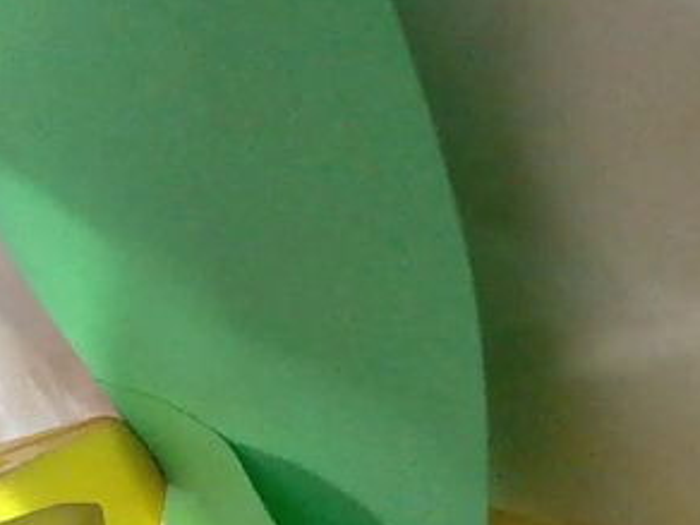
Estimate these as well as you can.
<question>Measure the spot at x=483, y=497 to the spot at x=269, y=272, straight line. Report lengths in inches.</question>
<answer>1.1 inches.</answer>
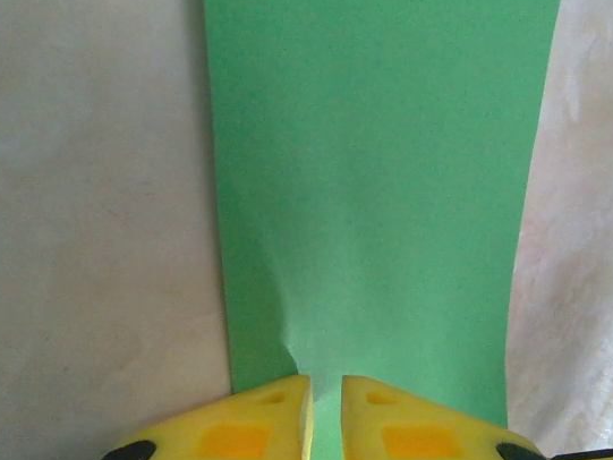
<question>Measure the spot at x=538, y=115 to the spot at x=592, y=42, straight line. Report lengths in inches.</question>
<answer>1.3 inches.</answer>
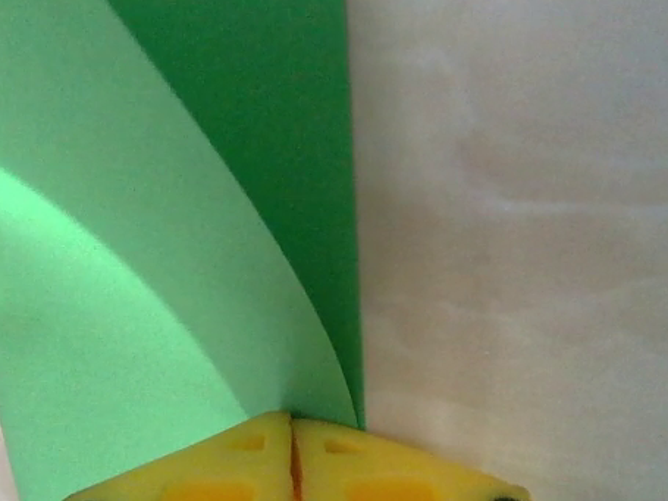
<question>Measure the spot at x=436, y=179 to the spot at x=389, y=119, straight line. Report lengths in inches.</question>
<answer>0.3 inches.</answer>
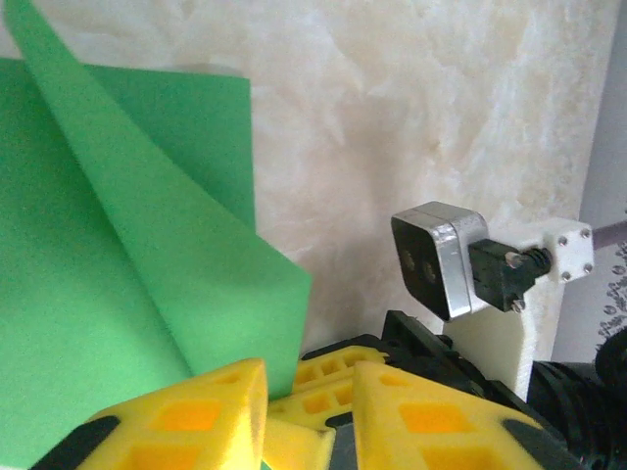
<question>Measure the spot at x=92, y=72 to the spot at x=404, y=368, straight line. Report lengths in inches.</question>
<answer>5.9 inches.</answer>
